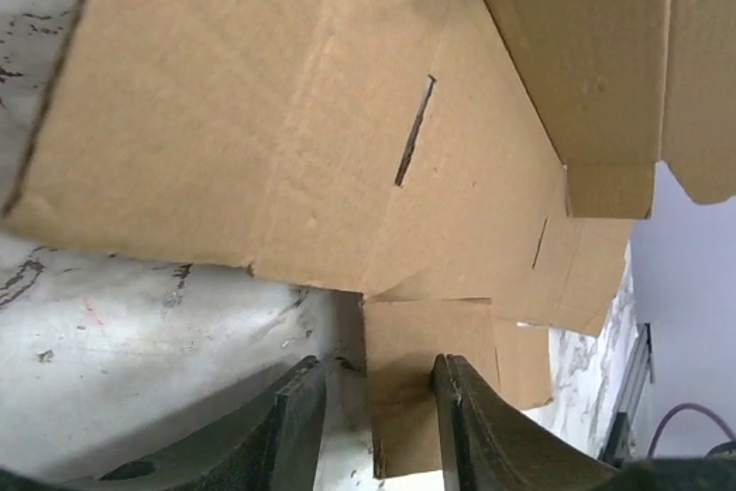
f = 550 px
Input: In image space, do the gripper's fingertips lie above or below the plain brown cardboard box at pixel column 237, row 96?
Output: below
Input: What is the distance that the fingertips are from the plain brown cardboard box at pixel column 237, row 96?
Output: approximately 3 inches
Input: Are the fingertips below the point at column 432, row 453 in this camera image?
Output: no
